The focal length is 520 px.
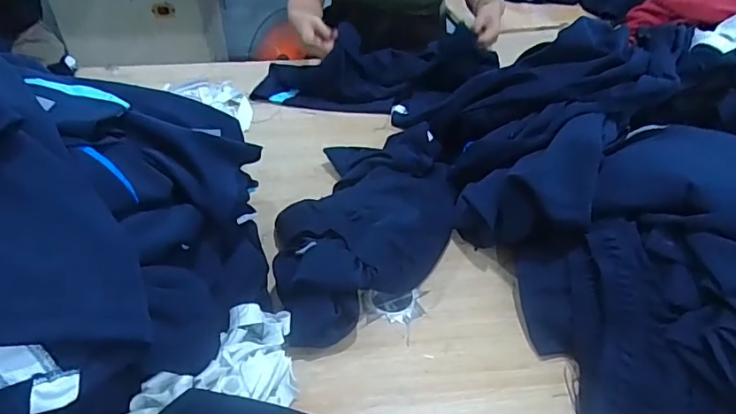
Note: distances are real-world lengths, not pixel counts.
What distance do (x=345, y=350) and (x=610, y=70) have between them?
47.4cm

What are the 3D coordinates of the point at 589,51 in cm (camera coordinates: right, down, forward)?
(28.4, -19.9, 66.8)

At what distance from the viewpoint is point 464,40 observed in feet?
3.276

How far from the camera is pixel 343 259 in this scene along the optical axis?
607 mm

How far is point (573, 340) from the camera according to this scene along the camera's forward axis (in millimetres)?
573

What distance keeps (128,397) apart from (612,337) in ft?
1.552

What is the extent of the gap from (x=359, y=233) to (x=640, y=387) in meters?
0.333

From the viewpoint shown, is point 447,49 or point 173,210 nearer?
point 173,210

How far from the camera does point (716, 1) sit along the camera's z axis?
1140 millimetres

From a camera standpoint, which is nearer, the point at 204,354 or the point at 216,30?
the point at 204,354

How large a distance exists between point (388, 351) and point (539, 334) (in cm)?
17.2

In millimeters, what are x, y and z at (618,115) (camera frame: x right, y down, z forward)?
(332, -121, 690)

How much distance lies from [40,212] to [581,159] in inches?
21.06

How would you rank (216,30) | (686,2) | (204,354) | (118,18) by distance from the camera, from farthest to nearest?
(216,30) → (118,18) → (686,2) → (204,354)

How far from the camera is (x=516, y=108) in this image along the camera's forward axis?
2.331ft

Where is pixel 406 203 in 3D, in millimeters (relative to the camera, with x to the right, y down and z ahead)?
(50, -5, 685)

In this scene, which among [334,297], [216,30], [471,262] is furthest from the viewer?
[216,30]

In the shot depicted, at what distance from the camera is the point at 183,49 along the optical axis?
6.600ft

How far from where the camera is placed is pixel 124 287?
428mm

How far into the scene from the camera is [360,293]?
64.5 cm

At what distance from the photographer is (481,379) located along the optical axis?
565 mm

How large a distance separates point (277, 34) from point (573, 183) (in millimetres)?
1588

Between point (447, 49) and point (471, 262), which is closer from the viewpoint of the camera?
point (471, 262)
